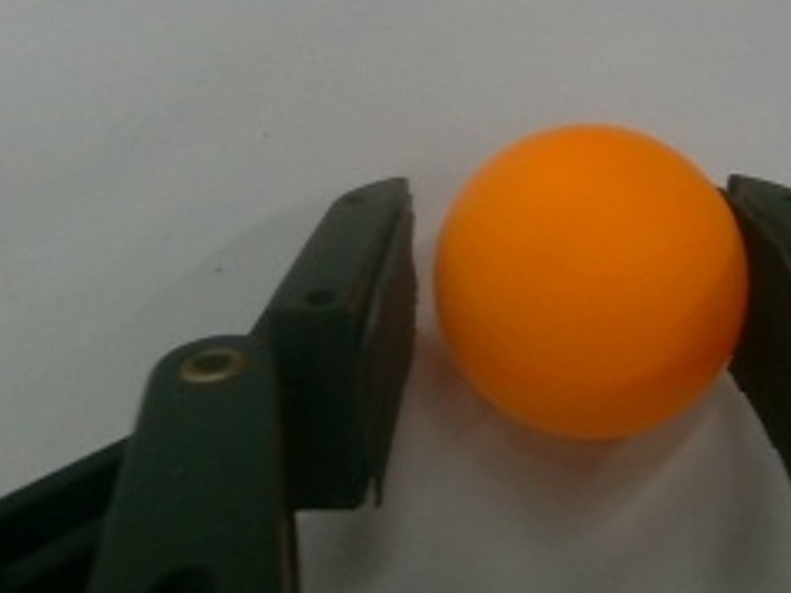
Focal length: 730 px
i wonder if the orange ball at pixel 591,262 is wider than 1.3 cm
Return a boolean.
True
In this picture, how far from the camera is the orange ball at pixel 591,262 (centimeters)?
6.9
